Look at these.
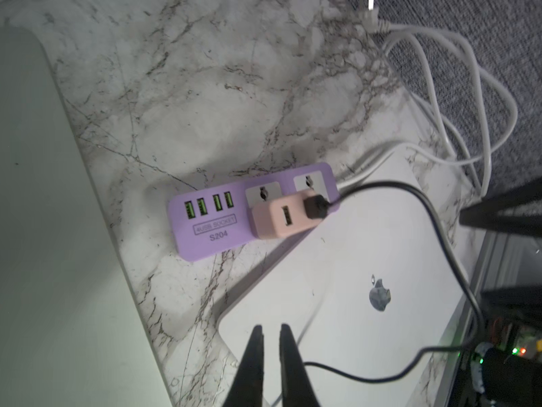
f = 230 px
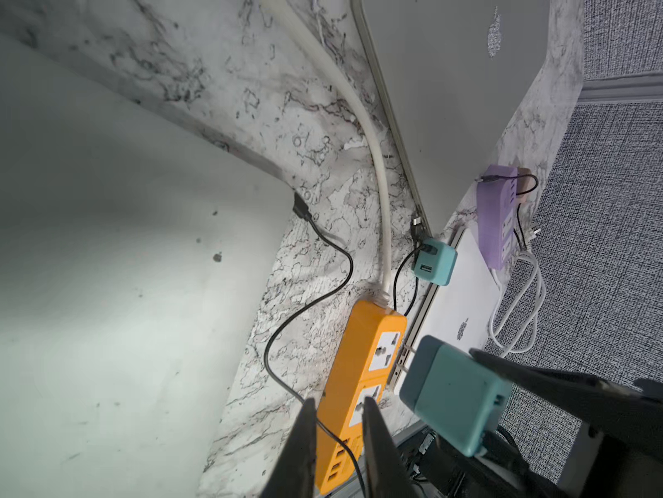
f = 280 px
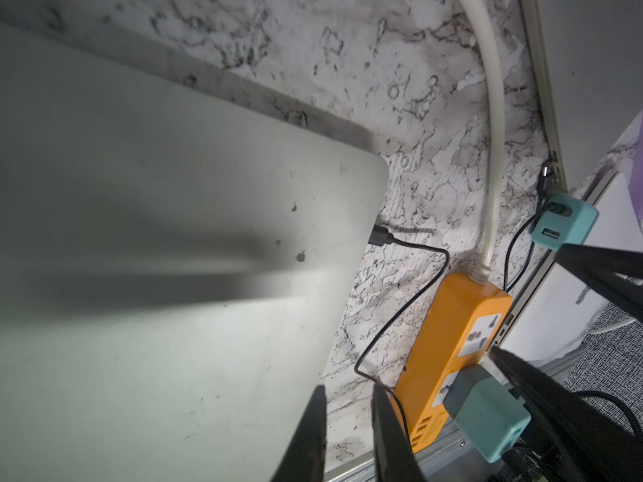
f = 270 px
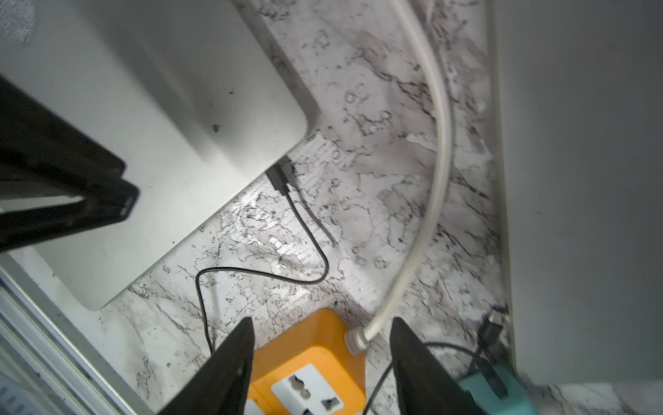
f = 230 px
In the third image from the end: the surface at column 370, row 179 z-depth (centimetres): 21.2
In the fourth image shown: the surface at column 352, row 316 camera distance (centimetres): 16.1
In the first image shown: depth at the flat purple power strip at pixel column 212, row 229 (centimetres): 17.1
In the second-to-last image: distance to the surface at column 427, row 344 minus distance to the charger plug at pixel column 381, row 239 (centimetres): 6.6
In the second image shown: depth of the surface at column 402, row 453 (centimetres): 41.5
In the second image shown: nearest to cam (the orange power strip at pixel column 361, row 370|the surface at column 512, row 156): orange power strip at pixel column 361, row 370
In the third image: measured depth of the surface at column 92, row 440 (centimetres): 10.7
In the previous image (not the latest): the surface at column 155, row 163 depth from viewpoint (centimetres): 8.0
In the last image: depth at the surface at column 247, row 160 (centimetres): 13.5
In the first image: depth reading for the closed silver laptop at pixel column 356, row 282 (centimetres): 24.0
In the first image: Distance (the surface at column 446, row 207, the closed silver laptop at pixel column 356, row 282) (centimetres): 20.6
